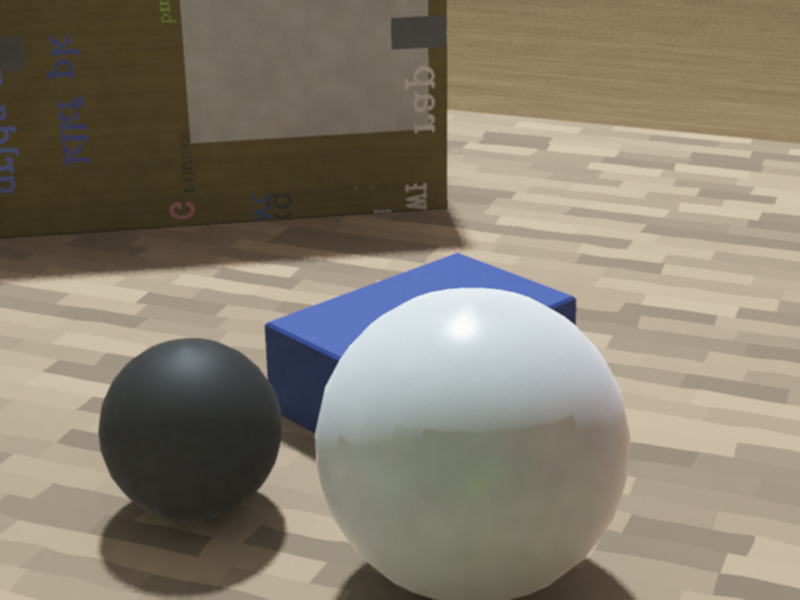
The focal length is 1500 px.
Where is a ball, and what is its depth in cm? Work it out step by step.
Location: (190, 429)
Endpoints: (98, 429), (281, 429)
Span in the image = 281 - 98 = 183 px
Physical span ≈ 4.2 cm
Depth = focal length · physical span / span in the image = 1500 · 4.2 / 183 = 34.4 cm
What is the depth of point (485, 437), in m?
0.29
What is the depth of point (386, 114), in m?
0.53
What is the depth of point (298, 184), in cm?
53.7
